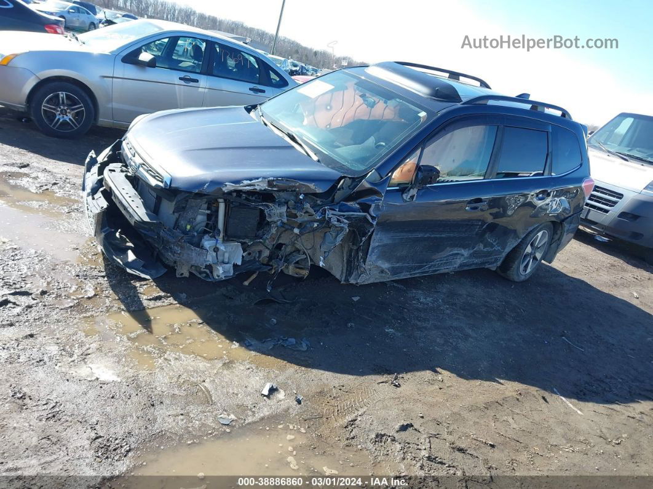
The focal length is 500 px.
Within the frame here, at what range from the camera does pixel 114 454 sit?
2496 mm

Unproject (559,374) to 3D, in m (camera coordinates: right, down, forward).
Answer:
(2.12, 1.18, 4.54)

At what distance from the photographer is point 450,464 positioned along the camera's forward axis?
3072 millimetres

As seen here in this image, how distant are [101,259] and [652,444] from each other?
4.65 m

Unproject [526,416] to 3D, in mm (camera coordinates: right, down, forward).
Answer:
(1512, 1300, 3787)

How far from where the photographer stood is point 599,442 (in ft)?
12.3

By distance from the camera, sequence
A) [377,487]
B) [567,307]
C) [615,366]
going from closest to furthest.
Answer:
[377,487]
[615,366]
[567,307]

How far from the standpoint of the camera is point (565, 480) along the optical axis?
3275 mm

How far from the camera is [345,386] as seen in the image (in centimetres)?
352

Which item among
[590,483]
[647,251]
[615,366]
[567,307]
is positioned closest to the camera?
[590,483]

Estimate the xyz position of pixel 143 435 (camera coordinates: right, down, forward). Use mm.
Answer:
(-971, 1012, 2654)

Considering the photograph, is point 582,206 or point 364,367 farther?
point 582,206

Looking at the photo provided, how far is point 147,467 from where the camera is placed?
2.48 metres

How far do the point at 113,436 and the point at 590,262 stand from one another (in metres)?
7.51

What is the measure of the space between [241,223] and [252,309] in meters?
0.76

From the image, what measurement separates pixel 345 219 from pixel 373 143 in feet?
2.74

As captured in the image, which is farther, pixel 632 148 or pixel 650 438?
pixel 632 148

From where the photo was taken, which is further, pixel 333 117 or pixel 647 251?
pixel 647 251

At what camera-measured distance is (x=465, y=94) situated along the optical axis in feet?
16.0

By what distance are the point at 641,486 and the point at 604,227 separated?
19.7 feet

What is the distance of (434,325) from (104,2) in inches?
2789

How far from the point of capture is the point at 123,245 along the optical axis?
12.8 ft

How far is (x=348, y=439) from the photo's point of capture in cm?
306
